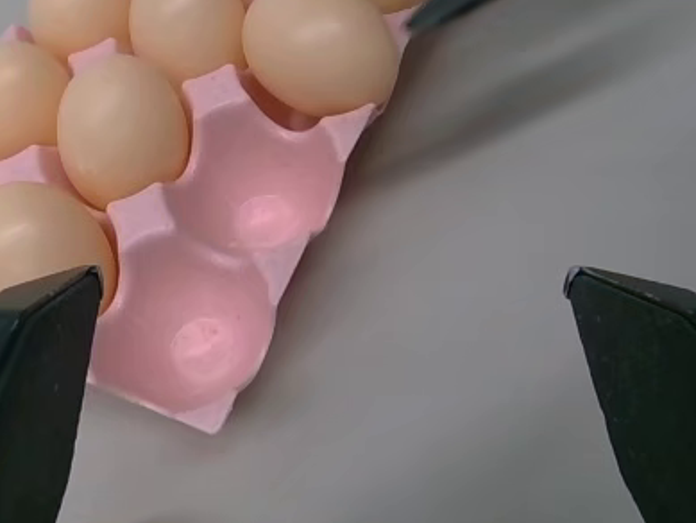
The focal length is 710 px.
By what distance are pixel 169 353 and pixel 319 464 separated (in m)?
0.051

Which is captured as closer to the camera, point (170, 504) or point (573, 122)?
point (170, 504)

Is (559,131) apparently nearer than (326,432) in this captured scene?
No

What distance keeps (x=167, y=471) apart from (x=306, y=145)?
9.8 centimetres

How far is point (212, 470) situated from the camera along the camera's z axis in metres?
0.178

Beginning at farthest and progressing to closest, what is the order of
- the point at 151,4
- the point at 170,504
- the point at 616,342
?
the point at 151,4 > the point at 170,504 > the point at 616,342

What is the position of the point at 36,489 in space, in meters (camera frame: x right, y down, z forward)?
(-0.033, 0.024, 0.072)

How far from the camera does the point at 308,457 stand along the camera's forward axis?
0.178 metres

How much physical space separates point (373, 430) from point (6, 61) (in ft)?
0.495

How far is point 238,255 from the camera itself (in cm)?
19.4

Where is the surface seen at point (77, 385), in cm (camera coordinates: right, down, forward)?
(-3.5, 1.6, 8.8)

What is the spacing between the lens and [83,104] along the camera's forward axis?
188mm

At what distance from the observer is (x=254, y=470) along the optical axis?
0.177m

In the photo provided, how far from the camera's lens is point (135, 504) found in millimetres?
174

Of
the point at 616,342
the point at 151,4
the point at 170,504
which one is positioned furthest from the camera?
the point at 151,4

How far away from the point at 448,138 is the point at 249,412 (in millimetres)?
108

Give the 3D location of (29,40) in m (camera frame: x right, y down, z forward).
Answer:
(-0.107, -0.075, 0.227)

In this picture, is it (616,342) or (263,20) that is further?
(263,20)

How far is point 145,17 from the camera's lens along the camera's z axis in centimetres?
20.8

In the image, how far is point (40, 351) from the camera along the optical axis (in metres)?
0.074

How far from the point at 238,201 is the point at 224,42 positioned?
4.9 centimetres

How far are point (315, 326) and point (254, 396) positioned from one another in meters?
0.026

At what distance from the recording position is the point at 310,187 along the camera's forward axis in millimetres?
207
